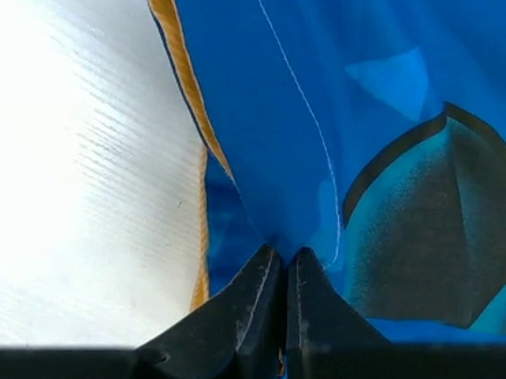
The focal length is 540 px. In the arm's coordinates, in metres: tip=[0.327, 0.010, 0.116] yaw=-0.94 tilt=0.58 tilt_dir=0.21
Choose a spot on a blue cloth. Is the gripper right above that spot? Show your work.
Blue cloth: at (395, 63)
Where the gripper would land: (239, 159)
Gap right in the image ≈ 0.067 m
Gap up in the image ≈ 0.041 m
Image right, in the arm's axes = (cos(yaw), sin(yaw)) = (cos(-0.94), sin(-0.94)) = (0.590, -0.808)
Image up, in the arm's axes = (-sin(yaw), cos(yaw)) = (0.808, 0.590)
Move = gap right · image right + gap up · image up = 0.067 · (0.590, -0.808) + 0.041 · (0.808, 0.590) = (0.073, -0.030) m
New position = tip + move = (0.327, 0.010) + (0.073, -0.030) = (0.400, -0.020) m
Length of the move = √(0.073² + (-0.030)²) = 0.079 m
Lined up (within 0.02 m)? 0.079 ≥ 0.02, so no
